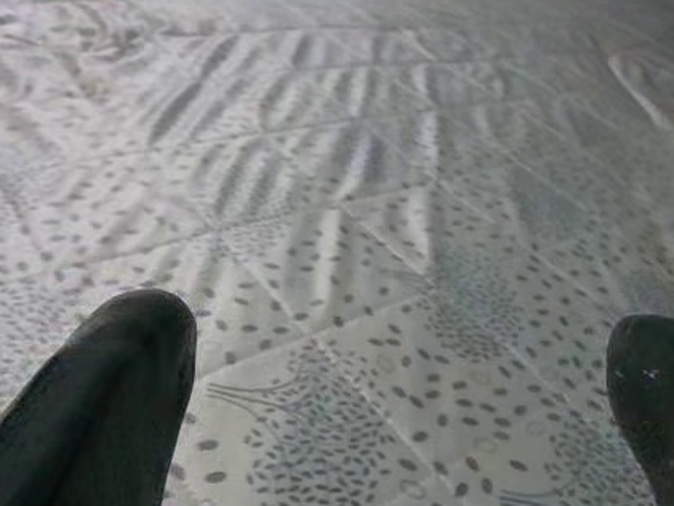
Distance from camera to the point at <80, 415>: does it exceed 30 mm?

yes

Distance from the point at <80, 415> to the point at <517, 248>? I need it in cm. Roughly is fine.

43 cm

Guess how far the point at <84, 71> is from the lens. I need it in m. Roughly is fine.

0.55 m

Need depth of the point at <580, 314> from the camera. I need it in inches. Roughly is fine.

16 in

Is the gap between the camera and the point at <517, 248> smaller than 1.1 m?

yes

